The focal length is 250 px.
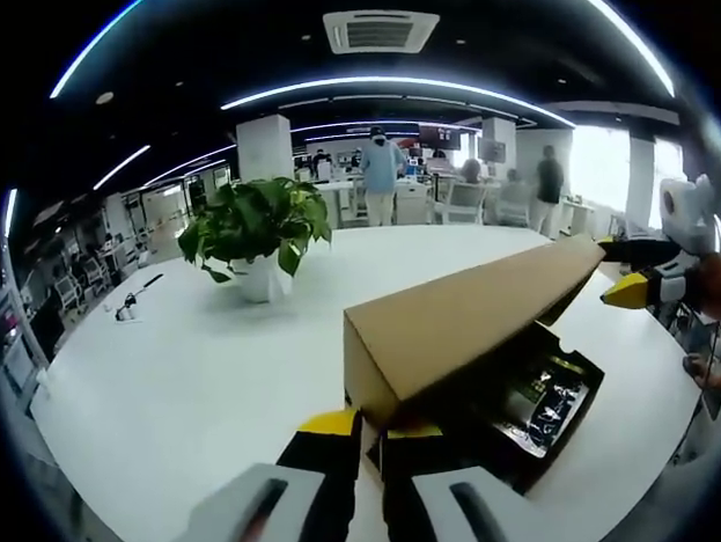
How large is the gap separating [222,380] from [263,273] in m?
0.26

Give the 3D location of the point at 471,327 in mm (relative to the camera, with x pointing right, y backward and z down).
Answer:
(44, -87, 22)

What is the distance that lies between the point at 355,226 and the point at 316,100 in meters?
3.08

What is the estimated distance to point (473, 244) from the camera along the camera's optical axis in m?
0.83

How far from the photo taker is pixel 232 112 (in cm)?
371.7

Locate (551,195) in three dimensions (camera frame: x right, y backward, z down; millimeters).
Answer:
(2405, -2309, -1058)

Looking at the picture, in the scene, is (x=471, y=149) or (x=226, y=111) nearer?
(x=226, y=111)

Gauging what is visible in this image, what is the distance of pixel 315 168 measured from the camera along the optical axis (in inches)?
198.54

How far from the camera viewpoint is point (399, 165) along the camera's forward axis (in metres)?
2.63

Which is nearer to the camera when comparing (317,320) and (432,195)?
(317,320)

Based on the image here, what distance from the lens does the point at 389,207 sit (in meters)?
2.82

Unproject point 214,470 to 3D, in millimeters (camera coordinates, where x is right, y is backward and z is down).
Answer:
(-196, -192, 248)

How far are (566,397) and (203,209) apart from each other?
0.71 m

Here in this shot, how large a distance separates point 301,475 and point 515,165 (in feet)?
20.46

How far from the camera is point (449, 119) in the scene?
199.83 inches

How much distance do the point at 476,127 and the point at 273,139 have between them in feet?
15.47

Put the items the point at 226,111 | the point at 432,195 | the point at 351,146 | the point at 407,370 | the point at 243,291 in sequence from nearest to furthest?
1. the point at 407,370
2. the point at 243,291
3. the point at 432,195
4. the point at 226,111
5. the point at 351,146

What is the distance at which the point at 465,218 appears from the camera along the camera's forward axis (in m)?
2.40

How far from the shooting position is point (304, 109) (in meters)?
4.54

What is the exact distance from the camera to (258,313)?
0.53m

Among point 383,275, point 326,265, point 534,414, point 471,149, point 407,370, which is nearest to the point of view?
point 407,370

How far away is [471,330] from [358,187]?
9.788ft

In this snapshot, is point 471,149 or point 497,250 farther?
point 471,149
